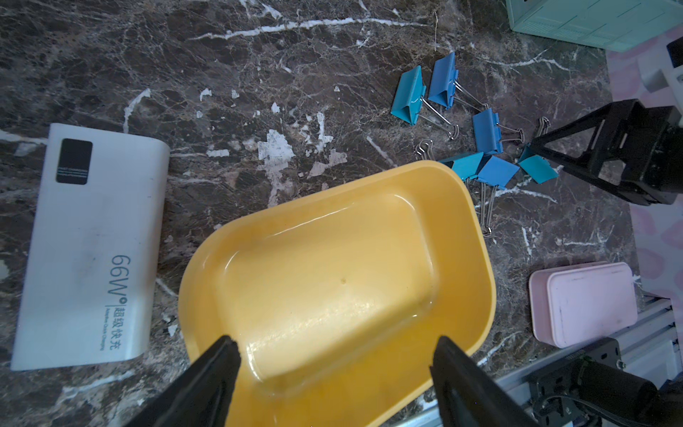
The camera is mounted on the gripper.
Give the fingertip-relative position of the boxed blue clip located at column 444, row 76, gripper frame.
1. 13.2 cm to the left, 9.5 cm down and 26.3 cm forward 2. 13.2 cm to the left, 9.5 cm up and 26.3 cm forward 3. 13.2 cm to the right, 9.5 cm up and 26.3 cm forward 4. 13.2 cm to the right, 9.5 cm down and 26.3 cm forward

3. 13.2 cm to the right, 9.5 cm up and 26.3 cm forward

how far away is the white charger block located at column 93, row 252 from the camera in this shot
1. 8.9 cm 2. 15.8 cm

2. 15.8 cm

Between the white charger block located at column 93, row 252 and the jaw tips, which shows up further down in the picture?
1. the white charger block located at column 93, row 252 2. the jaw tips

2. the jaw tips

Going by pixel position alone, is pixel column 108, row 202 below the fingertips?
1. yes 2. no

2. no

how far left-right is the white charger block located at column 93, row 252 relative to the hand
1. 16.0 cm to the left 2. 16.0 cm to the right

1. 16.0 cm to the left

